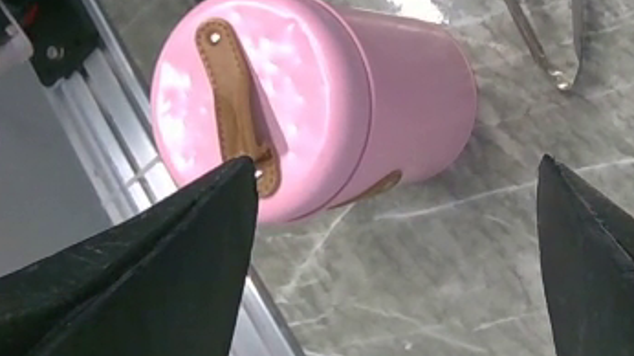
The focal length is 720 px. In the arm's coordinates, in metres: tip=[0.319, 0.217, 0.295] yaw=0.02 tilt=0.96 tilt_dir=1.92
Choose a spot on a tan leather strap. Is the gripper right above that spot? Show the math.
Tan leather strap: at (224, 57)
Where the gripper would land: (627, 126)
Error right in the image ≈ -0.143 m
Error up in the image ≈ 0.034 m
Image right, in the arm's axes = (cos(yaw), sin(yaw)) = (cos(0.02), sin(0.02)) = (1.000, 0.020)
Image up, in the arm's axes = (-sin(yaw), cos(yaw)) = (-0.020, 1.000)
Move = error right × image right + error up × image up = -0.143 × (1.000, 0.020) + 0.034 × (-0.020, 1.000) = (-0.144, 0.031) m
New position = tip + move = (0.319, 0.217) + (-0.144, 0.031) = (0.175, 0.248) m
Length of the move = √((-0.144)² + 0.031²) = 0.147 m
Lined up (within 0.02 m)? 0.147 ≥ 0.02, so no
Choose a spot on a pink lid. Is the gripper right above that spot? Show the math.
Pink lid: at (308, 72)
Where the gripper would land: (627, 126)
Error right in the image ≈ -0.103 m
Error up in the image ≈ 0.027 m
Image right, in the arm's axes = (cos(yaw), sin(yaw)) = (cos(0.02), sin(0.02)) = (1.000, 0.020)
Image up, in the arm's axes = (-sin(yaw), cos(yaw)) = (-0.020, 1.000)
Move = error right × image right + error up × image up = -0.103 × (1.000, 0.020) + 0.027 × (-0.020, 1.000) = (-0.104, 0.025) m
New position = tip + move = (0.319, 0.217) + (-0.104, 0.025) = (0.215, 0.242) m
Length of the move = √((-0.104)² + 0.025²) = 0.107 m
Lined up (within 0.02 m)? 0.107 ≥ 0.02, so no
